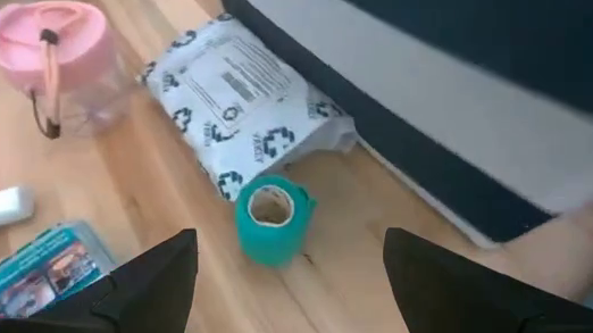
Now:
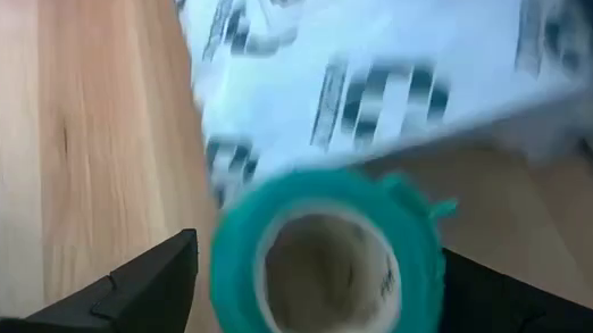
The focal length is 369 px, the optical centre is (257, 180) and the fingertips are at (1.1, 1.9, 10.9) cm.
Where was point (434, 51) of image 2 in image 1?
[285, 122]
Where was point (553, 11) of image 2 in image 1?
[317, 100]
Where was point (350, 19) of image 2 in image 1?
[256, 119]
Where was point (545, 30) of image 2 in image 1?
[315, 106]
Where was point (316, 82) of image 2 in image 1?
[251, 142]
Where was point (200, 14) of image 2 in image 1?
[197, 131]
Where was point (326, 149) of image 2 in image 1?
[262, 162]
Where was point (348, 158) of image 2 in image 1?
[270, 163]
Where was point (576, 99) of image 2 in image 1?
[330, 124]
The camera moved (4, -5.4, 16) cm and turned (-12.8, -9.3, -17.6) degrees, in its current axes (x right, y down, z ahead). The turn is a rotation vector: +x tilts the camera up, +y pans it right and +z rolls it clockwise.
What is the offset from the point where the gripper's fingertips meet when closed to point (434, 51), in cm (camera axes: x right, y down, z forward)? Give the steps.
Match in image 1: (285, 122)
Lens distortion: small
With the camera's turn undone = (285, 122) rotated by (12.8, 9.3, 17.6) degrees = (381, 53)
Parallax in x = 381 - 434 = -53 px
Pixels from centre = 381 - 257 = 124 px
Depth = (focal length * move right - pixels from centre * move ahead) / parallax = (369 * 4 - 124 * 16) / (-53) = (1476 - 1984) / (-53) = -508 / (-53) = 9.6 cm
Right of the camera = (x - centre x) * depth / focal length = (434 - 257) * 9.6 / 369 = 4.6 cm
Down from the camera = (y - centre y) * depth / focal length = (51 - 180) * 9.6 / 369 = -3.4 cm
From the fingertips = (right, down, depth) - fingertips = (4.6, -3.4, 9.6) - (1.1, 1.9, 10.9) = (3.5, -5.3, -1.3) cm
Would the fingertips close on that exact spot? no
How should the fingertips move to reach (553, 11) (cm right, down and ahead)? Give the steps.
Match in image 1: (317, 100)
Lens distortion: small
With the camera's turn undone = (317, 100) rotated by (12.8, 9.3, 17.6) degrees = (425, 38)
Parallax in x = 425 - 553 = -128 px
Pixels from centre = 425 - 257 = 168 px
Depth = (focal length * move right - pixels from centre * move ahead) / parallax = (369 * 4 - 168 * 16) / (-128) = (1476 - 2688) / (-128) = -1212 / (-128) = 9.5 cm
Right of the camera = (x - centre x) * depth / focal length = (553 - 257) * 9.5 / 369 = 7.6 cm
Down from the camera = (y - centre y) * depth / focal length = (11 - 180) * 9.5 / 369 = -4.4 cm
From the fingertips = (right, down, depth) - fingertips = (7.6, -4.4, 9.5) - (1.1, 1.9, 10.9) = (6.5, -6.3, -1.4) cm
Would the fingertips close on that exact spot? no
